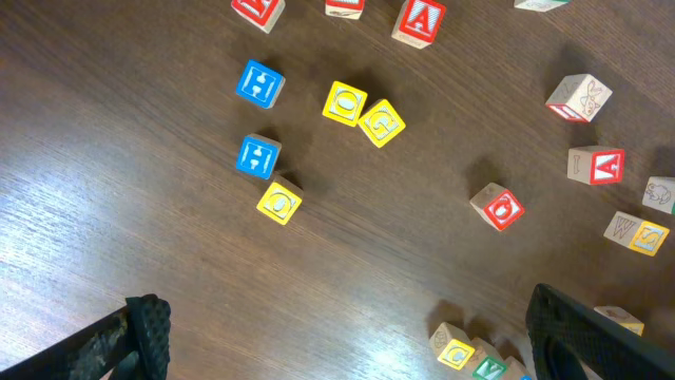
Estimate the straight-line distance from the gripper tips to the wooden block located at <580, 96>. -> 12.3 inches
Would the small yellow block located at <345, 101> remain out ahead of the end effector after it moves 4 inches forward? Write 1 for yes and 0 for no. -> 1
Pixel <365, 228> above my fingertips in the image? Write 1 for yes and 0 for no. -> 1
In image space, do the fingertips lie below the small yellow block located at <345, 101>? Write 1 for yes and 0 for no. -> 1
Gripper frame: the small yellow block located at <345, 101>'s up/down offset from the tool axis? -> up by 0.5 inches
